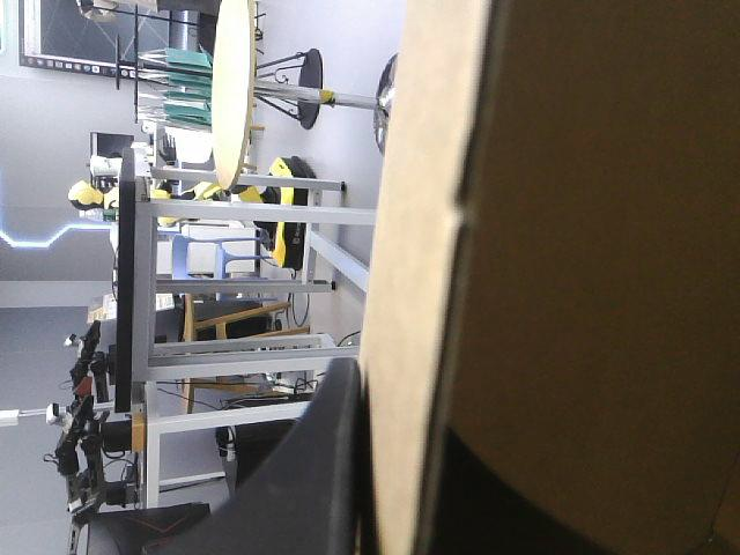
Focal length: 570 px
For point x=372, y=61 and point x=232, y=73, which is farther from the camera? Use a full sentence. Of the two, point x=372, y=61 and point x=232, y=73, the farther is point x=372, y=61.
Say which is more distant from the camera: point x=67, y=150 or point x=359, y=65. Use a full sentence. For point x=67, y=150 versus point x=359, y=65, the deeper object is point x=67, y=150.
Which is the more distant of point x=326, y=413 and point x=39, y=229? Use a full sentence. Comparing point x=39, y=229 and point x=326, y=413, the more distant object is point x=39, y=229.
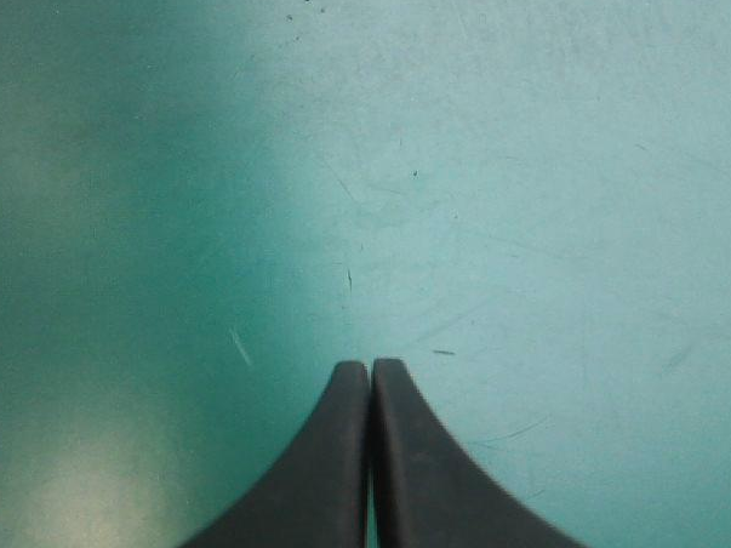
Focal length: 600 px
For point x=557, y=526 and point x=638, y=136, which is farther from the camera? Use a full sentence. Of the two, point x=557, y=526 and point x=638, y=136, the farther is point x=638, y=136.
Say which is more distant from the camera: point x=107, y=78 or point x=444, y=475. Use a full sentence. For point x=107, y=78 versus point x=444, y=475, the deeper object is point x=107, y=78.
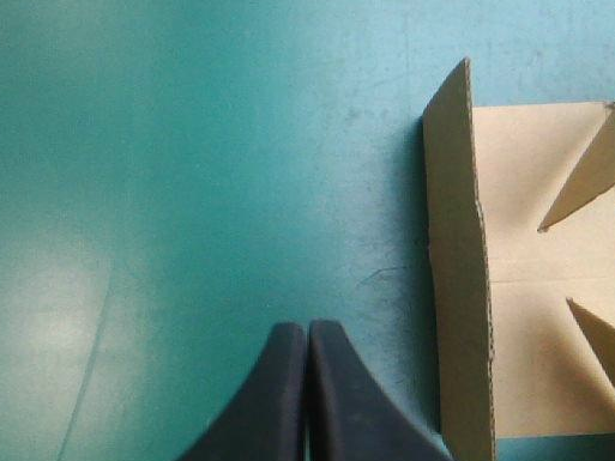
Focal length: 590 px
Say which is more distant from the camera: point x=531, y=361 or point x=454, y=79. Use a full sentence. For point x=531, y=361 versus point x=454, y=79, the deeper object is point x=531, y=361.
